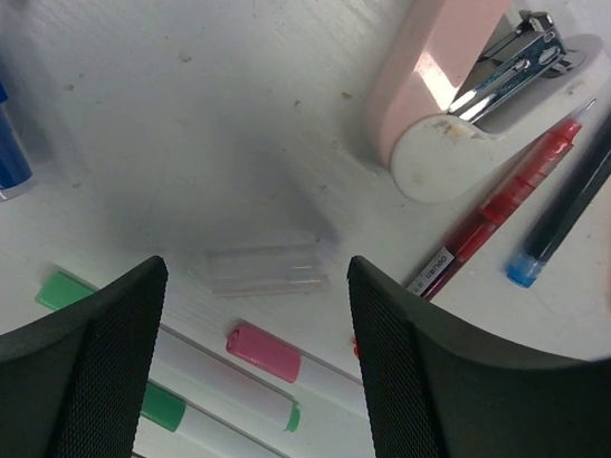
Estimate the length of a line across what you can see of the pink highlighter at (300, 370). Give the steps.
True size ≈ 1.2 cm
Opposite edges: (295, 382), (308, 356)
Apparent size = √((308 − 295)² + (382 − 356)²) = 29 px
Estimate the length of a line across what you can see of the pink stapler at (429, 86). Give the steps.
True size ≈ 5.4 cm
Opposite edges: (366, 133), (531, 12)
Apparent size = √((531 − 366)² + (133 − 12)²) = 205 px
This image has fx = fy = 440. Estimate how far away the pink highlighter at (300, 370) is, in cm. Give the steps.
Distance from the camera = focal length × true size / apparent size = 440 × 1.2 / 29 = 18.2 cm
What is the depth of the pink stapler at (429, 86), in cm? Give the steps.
Distance from the camera = focal length × true size / apparent size = 440 × 5.4 / 205 = 11.6 cm
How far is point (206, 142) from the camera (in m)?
0.140
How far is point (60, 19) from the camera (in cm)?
12.2
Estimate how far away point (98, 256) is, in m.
0.157
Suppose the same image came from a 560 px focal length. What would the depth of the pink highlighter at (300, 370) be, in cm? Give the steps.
Distance from the camera = focal length × true size / apparent size = 560 × 1.2 / 29 = 23.2 cm
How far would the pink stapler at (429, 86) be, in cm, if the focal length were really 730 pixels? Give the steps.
Distance from the camera = focal length × true size / apparent size = 730 × 5.4 / 205 = 19.2 cm
